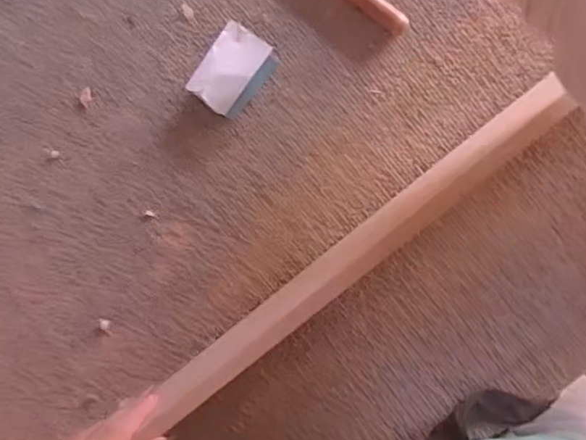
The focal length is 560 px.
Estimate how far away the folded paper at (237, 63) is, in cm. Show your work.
Endpoints: (257, 36), (207, 106)
Real size ≈ 6.9 cm
Size in the image = sqrt((257 - 207)^2 + (106 - 36)^2) = 86 px
Distance from the camera = focal length * real size / size in the image = 560 * 6.9 / 86 = 44.9 cm
